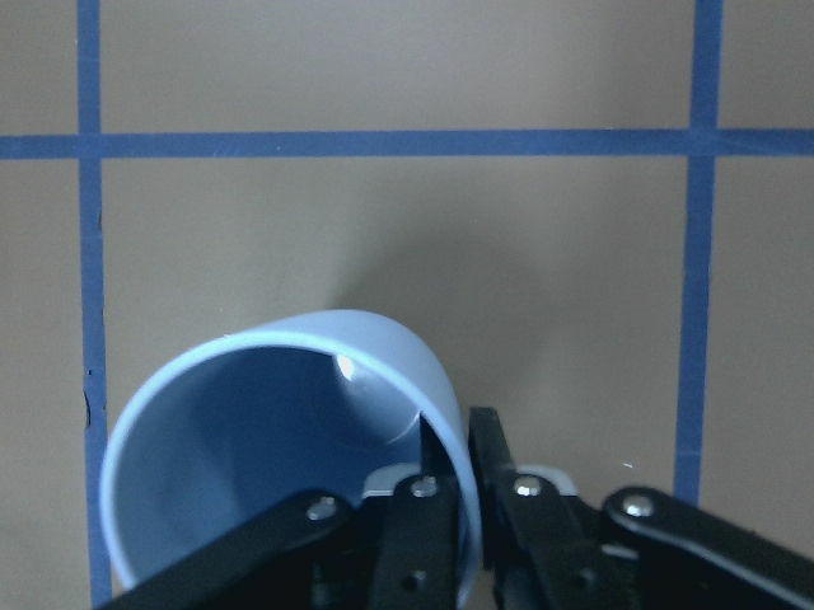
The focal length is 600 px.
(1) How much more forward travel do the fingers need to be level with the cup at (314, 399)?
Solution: 6.9 centimetres.
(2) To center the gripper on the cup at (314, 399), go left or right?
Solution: Left.
